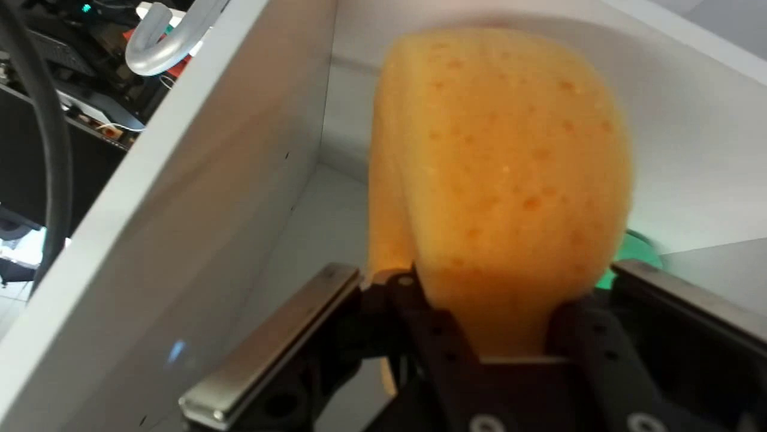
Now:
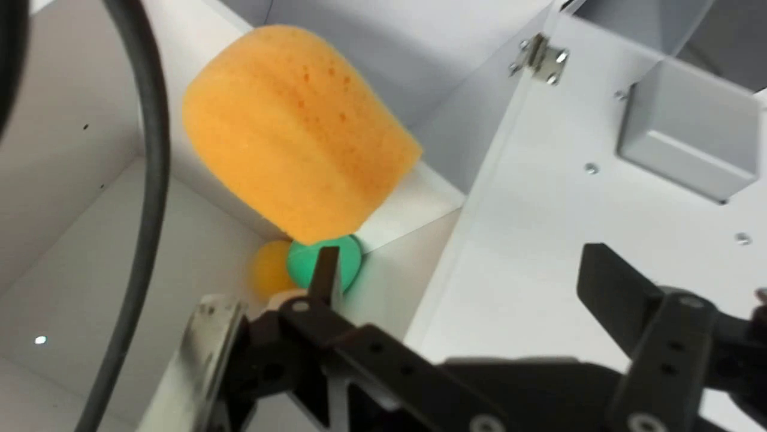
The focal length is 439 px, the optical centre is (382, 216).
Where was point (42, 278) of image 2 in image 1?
[255, 319]
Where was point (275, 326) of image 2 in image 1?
on the gripper
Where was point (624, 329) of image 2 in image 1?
on the gripper
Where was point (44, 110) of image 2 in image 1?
[256, 155]
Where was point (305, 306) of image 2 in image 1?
on the gripper
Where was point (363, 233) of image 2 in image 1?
[663, 235]
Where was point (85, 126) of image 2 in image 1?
[286, 154]
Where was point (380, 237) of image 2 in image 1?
[698, 240]
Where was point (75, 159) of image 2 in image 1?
[276, 194]
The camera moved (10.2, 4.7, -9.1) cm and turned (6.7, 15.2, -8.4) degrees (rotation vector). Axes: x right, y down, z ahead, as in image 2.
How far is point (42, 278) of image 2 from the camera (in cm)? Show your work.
In image 1: (255, 319)
Lens distortion: small
Corrected for the turn = (255, 319) rotated by (-6.7, -15.2, 8.4) degrees = (86, 360)
Parallax in y = 360 - 278 = 82 px
Pixels from centre = 360 - 216 = 144 px
Depth = (focal length * move down - pixels from centre * move ahead) / parallax = (439 * 4.7 - 144 * (-9.1)) / 82 = (2063.3 - (-1310.4)) / 82 = 3373.7 / 82 = 41.1 cm
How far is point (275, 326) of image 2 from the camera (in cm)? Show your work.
In image 1: it moves with the camera, so can't triangulate
Depth by eye ≈ 11.2 cm
